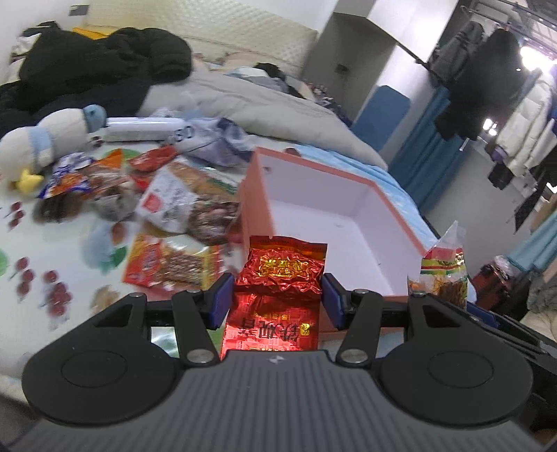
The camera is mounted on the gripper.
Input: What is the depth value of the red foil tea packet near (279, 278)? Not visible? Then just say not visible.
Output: ~14.5cm
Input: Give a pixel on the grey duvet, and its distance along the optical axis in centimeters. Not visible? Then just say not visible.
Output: (244, 104), 84.0cm
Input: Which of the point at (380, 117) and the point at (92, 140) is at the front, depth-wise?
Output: the point at (92, 140)
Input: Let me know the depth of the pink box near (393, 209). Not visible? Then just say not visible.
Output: ~52.3cm
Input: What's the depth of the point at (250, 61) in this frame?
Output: ~165.0cm
